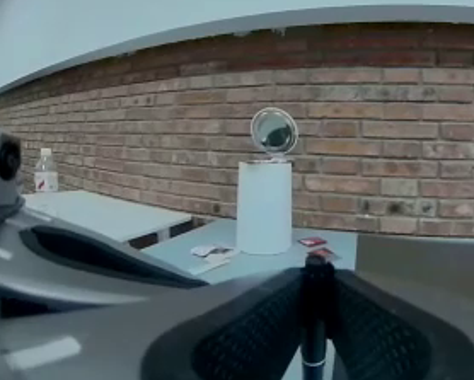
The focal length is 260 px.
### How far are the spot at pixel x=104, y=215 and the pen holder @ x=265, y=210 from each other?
About 25.4 inches

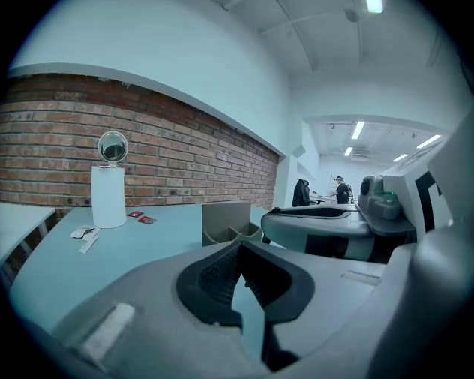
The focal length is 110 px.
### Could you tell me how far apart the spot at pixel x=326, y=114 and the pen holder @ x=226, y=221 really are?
About 81.3 inches

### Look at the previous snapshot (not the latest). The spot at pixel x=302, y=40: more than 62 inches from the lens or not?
No

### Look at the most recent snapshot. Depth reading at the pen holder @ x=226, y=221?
About 11.1 inches

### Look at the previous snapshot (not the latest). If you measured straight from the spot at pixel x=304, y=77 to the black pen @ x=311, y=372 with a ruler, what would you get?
About 30.9 inches

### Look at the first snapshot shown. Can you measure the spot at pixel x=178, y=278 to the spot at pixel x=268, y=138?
About 23.2 inches

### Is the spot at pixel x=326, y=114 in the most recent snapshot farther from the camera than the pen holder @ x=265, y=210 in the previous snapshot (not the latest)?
Yes

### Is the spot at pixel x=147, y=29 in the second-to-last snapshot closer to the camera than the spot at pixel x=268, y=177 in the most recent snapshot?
Yes

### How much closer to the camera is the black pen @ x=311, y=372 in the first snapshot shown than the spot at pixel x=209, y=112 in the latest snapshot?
21.6 inches

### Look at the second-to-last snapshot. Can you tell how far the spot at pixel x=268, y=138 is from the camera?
About 26.7 inches

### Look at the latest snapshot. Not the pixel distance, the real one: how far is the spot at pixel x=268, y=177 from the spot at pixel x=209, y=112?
About 45.1 inches

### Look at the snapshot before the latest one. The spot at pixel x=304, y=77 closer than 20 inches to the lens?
No

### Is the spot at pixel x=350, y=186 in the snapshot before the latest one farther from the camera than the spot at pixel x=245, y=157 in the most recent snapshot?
No

